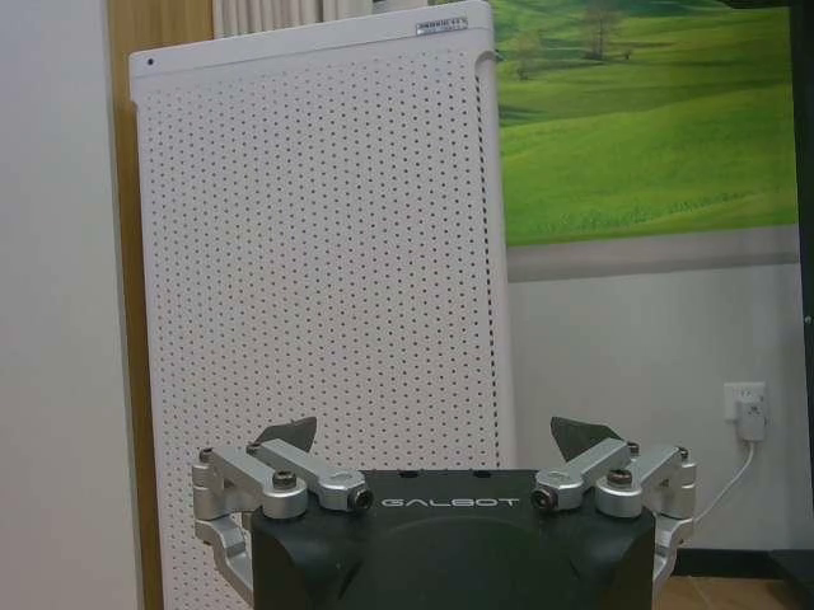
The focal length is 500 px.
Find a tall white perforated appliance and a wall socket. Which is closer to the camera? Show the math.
Tall white perforated appliance: at (323, 209), depth ≈ 70.4 cm
Wall socket: at (751, 390), depth ≈ 108.0 cm
Comparison: 70.4 < 108.0
Closer to the camera: tall white perforated appliance
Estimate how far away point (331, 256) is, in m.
0.704
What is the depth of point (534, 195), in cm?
115.8
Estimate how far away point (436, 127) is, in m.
0.676
